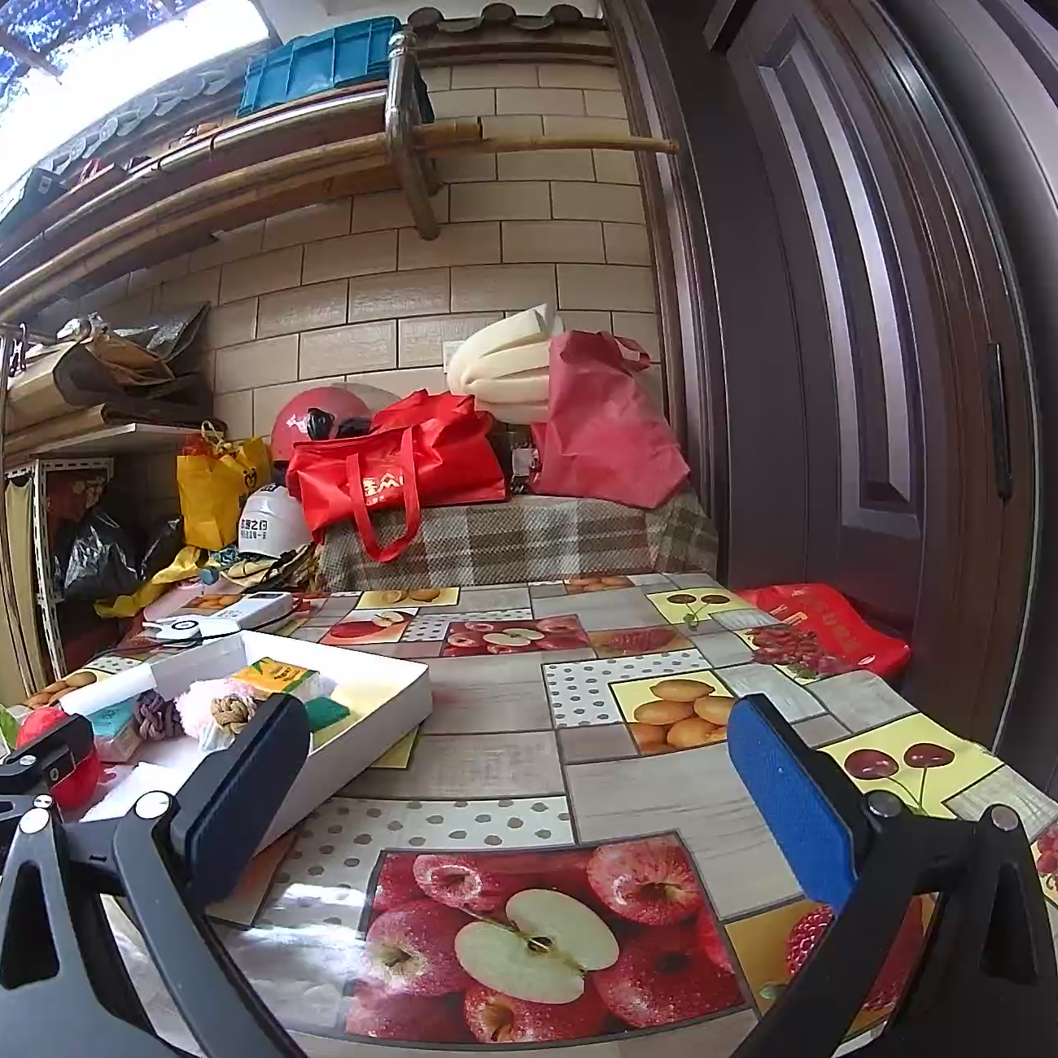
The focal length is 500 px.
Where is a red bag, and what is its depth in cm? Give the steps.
Pixel: (426, 453)
Edges: (306, 518), (487, 439)
Apparent size = √((487 - 306)² + (518 - 439)²) = 197 px
Actual size ≈ 37.2 cm
Distance = focal length · actual size / apparent size = 500 · 37.2 / 197 = 94.4 cm
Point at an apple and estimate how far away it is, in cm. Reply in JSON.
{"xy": [647, 883], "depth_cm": 19.8}
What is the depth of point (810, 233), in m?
0.681
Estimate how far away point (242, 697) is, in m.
0.297
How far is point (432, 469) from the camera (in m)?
0.857
